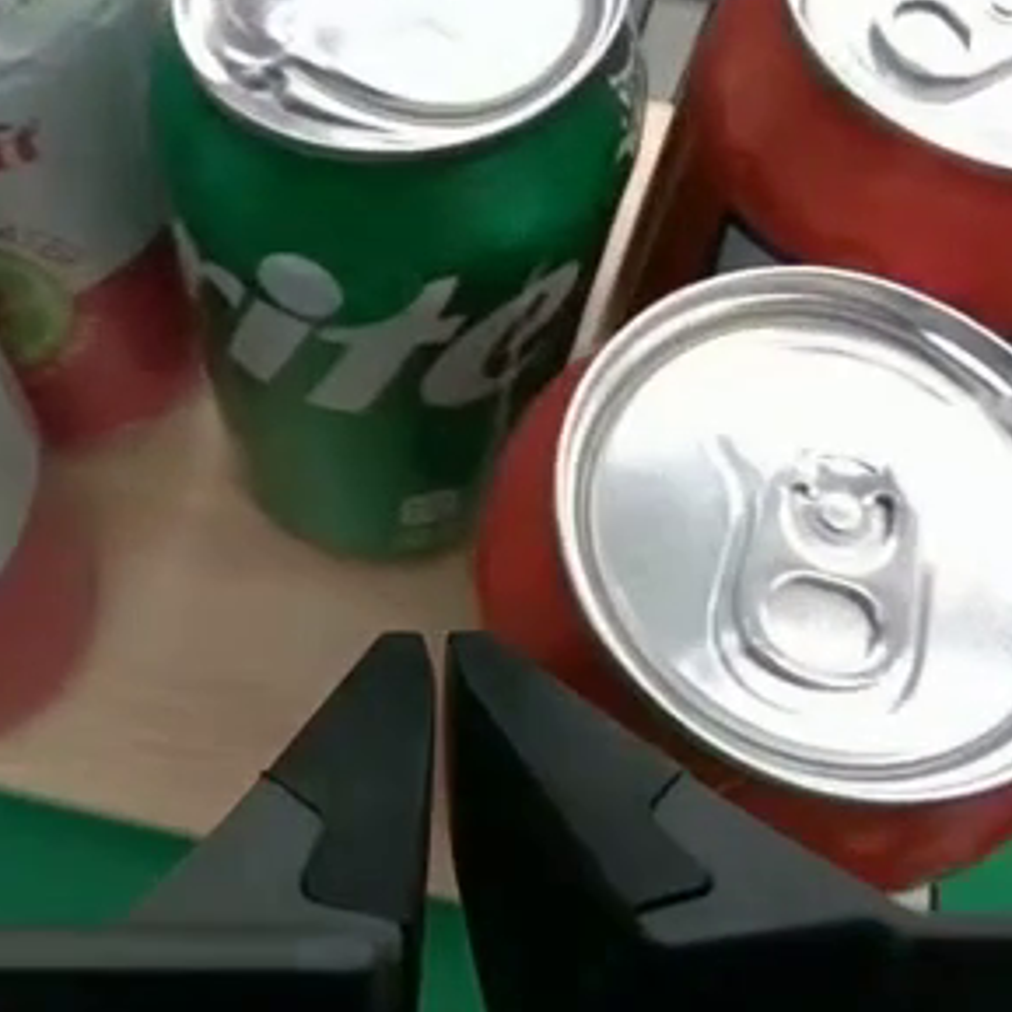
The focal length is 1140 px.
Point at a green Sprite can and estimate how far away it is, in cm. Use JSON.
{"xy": [397, 82], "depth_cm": 12.5}
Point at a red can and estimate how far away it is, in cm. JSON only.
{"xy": [971, 68], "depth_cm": 12.6}
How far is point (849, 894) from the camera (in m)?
0.060
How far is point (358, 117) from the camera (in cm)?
12.4
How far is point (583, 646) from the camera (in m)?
0.106
